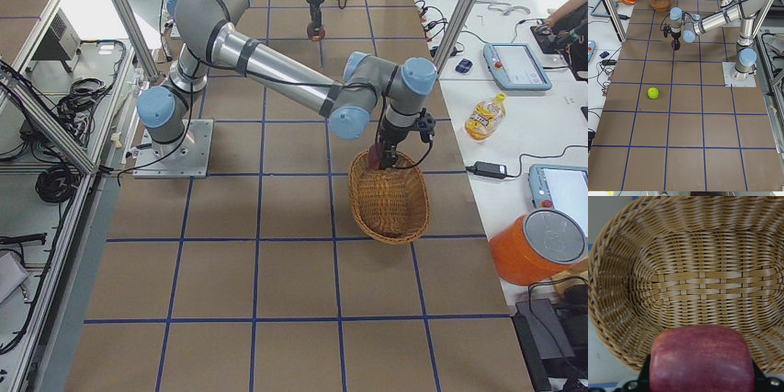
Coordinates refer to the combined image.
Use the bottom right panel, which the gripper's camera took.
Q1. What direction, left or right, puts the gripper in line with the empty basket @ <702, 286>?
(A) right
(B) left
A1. A

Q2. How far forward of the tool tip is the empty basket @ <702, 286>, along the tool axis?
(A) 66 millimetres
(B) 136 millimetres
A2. B

